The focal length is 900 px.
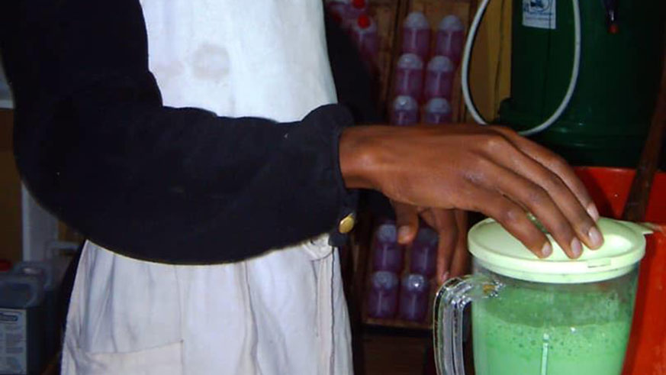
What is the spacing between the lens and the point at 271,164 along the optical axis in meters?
0.64

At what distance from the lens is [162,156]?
66 cm

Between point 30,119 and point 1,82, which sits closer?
point 30,119

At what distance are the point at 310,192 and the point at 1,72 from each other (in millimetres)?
1875

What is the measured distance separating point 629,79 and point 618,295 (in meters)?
1.84

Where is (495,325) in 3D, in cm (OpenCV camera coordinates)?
(13, 11, 71)

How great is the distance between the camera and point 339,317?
40.2 inches

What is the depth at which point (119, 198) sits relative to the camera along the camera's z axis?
69cm

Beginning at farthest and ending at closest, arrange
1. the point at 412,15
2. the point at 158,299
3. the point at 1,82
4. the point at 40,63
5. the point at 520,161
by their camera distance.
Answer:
the point at 412,15 → the point at 1,82 → the point at 158,299 → the point at 40,63 → the point at 520,161

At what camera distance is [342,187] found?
636mm

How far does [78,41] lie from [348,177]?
25 centimetres

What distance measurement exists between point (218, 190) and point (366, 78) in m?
0.51

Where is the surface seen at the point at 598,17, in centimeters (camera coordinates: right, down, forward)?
(69, -44, 235)

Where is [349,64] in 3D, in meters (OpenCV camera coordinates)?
(0.02, -0.15, 1.12)

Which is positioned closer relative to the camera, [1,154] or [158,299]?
[158,299]

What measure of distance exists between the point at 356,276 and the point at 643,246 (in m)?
2.20

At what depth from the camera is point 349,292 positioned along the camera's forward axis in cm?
262

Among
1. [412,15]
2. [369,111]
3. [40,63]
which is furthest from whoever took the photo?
[412,15]

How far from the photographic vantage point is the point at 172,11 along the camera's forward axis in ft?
2.83

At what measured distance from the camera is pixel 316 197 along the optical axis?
0.64 metres

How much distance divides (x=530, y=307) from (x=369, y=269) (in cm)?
222

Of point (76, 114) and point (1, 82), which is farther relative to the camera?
point (1, 82)

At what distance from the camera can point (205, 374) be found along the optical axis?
0.90 metres
